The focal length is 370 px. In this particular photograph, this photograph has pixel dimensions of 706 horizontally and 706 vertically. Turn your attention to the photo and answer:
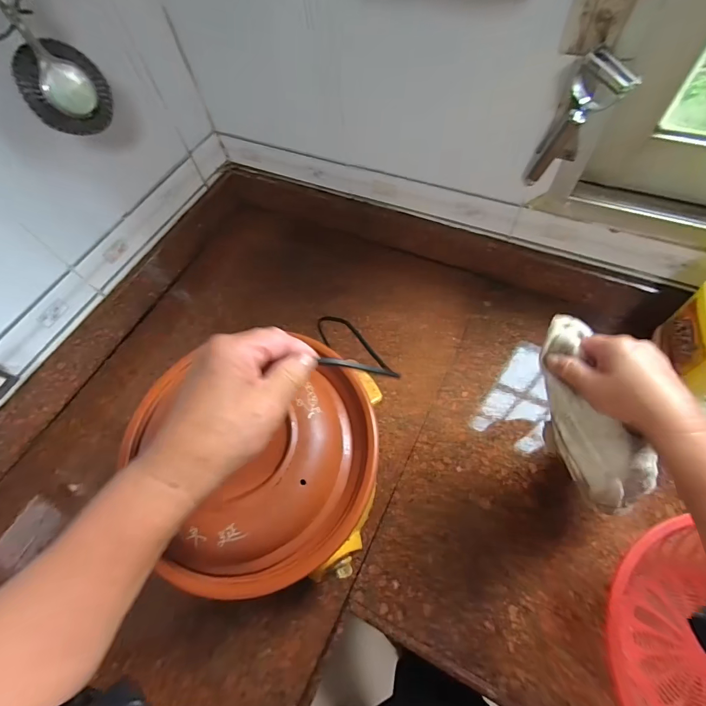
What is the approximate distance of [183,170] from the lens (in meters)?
0.697

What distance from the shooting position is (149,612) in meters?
0.509

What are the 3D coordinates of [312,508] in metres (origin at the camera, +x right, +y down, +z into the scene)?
(-0.036, 0.138, 0.328)

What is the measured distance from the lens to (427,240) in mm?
671

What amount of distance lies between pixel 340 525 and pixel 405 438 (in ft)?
0.837

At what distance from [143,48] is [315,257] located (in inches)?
15.77

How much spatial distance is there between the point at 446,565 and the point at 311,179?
689 millimetres

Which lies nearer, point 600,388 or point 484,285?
point 600,388

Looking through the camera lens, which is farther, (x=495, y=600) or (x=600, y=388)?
(x=495, y=600)

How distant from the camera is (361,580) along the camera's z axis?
0.491 meters

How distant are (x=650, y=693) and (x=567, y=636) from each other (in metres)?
0.094

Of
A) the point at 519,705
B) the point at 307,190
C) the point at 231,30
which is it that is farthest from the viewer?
the point at 307,190

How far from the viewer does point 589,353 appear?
355 millimetres

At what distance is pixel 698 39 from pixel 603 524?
56.4 cm

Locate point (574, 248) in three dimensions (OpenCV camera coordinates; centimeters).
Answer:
(33.9, -16.0, 56.6)

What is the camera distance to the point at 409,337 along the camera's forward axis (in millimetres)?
654

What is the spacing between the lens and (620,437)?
0.340 m

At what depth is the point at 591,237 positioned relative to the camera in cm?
54.4

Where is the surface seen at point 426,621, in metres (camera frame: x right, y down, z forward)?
(0.092, 0.338, 0.466)

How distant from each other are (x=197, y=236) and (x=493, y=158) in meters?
0.567

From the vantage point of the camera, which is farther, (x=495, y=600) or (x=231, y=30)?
(x=231, y=30)

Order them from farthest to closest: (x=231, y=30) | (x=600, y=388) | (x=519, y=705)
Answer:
(x=231, y=30), (x=519, y=705), (x=600, y=388)

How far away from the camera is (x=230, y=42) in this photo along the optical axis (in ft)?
1.933
